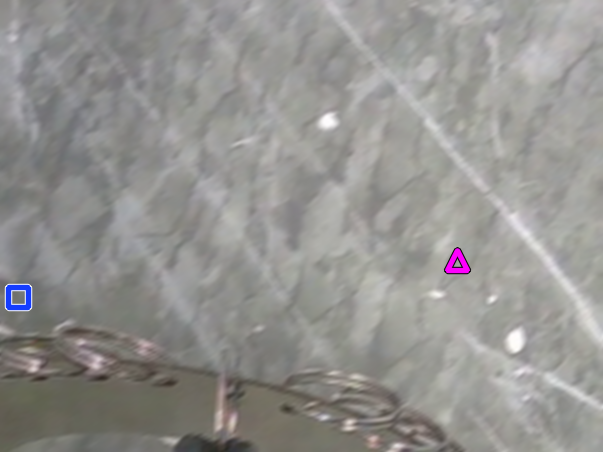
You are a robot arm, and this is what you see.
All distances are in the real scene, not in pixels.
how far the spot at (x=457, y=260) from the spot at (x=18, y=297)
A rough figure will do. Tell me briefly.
Somewhere around 6 inches.

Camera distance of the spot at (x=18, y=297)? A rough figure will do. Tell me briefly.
It's about 11 inches away.

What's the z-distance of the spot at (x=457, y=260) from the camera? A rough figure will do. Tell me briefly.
Around 12 inches.

